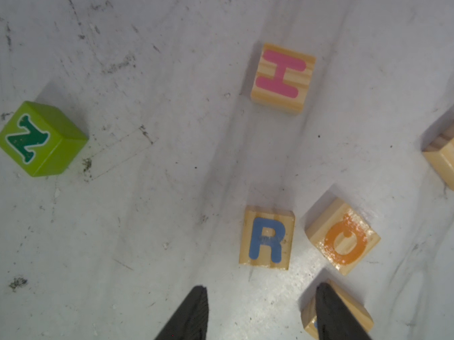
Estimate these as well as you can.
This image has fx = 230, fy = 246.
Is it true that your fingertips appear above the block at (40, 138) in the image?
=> no
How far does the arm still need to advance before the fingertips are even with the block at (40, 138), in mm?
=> about 55 millimetres
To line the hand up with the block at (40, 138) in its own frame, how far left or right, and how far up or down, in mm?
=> left by 122 millimetres, up by 46 millimetres
